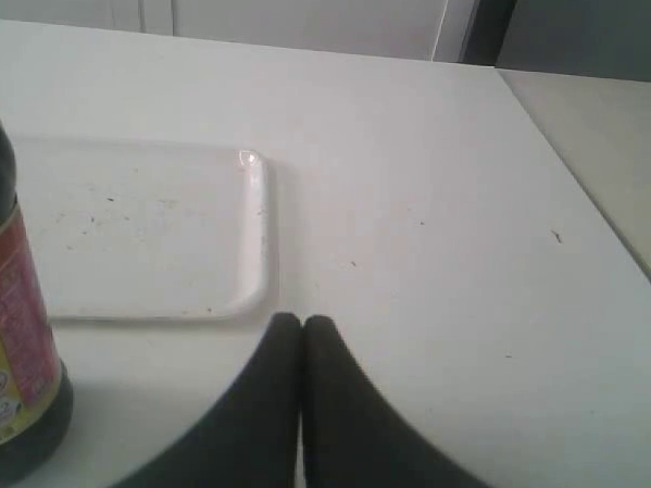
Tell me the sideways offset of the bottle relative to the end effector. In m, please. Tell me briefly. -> Looks like 0.107 meters to the left.
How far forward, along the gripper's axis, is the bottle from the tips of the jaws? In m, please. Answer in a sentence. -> That'd be 0.066 meters.
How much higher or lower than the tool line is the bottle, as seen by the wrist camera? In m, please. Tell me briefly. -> 0.063 meters down.
